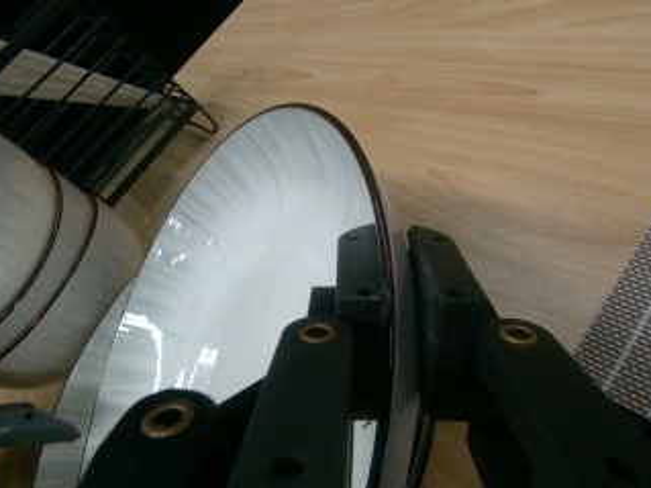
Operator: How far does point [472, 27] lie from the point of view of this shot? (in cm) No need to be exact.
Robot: around 26 cm
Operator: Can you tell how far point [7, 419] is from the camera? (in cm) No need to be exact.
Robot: around 19 cm
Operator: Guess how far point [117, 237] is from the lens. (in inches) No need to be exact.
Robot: around 10 in
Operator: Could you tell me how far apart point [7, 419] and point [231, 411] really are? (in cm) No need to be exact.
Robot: around 18 cm
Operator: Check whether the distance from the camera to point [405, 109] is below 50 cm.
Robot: yep
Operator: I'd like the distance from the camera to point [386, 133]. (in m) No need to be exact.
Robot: around 0.25 m
